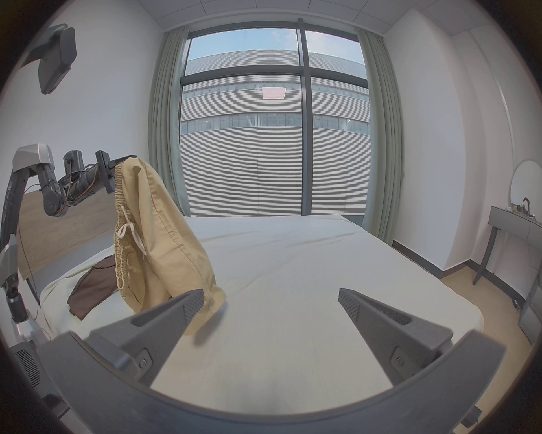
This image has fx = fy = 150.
Query: Of the spot at (254, 271) and the spot at (311, 122), which one is farther from the camera?
Result: the spot at (311, 122)
Query: Depth to the spot at (265, 213), please. Give it in cm.
Result: 160.1cm
Query: Please estimate how far the spot at (266, 293) lies from the spot at (311, 122). Give it in cm.
Result: 148.9cm
Query: Please tell me the depth of the spot at (294, 176) as seen from the camera. Give it in cm.
Result: 152.2cm
Query: Can you tell how far the spot at (341, 270) is from the camera (cm)?
Result: 58.3cm
Query: Would you say the spot at (266, 293) or the spot at (219, 341) is farther from the camera?
Result: the spot at (266, 293)
